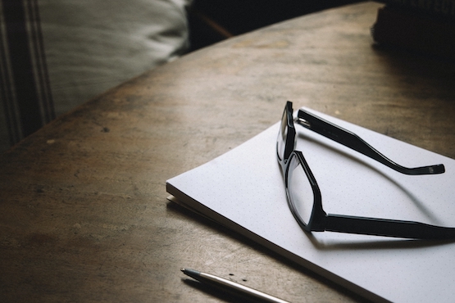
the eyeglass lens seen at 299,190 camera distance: 39.1 centimetres.
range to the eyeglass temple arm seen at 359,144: 42.9 centimetres.
